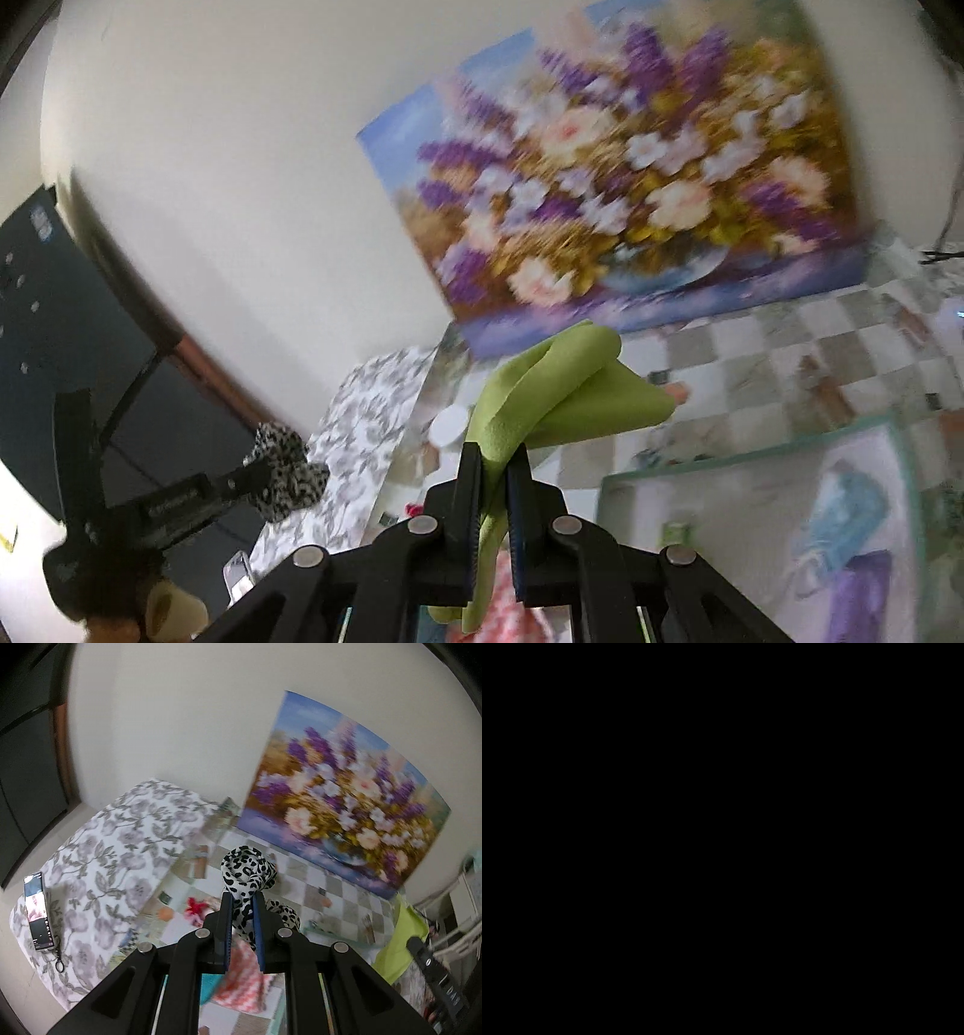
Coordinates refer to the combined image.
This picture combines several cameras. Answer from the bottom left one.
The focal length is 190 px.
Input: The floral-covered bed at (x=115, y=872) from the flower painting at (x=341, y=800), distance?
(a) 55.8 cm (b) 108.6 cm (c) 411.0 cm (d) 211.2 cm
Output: a
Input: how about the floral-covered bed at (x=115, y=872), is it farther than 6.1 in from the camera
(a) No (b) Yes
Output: b
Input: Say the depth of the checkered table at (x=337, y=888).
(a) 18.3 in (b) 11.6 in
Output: a
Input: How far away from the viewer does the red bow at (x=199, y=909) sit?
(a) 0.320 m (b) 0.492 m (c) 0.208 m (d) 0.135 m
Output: a
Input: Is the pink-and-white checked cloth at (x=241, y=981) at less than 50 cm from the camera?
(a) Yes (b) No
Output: a
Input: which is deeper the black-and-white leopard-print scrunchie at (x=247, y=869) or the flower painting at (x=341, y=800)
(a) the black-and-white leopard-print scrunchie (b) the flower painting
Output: b
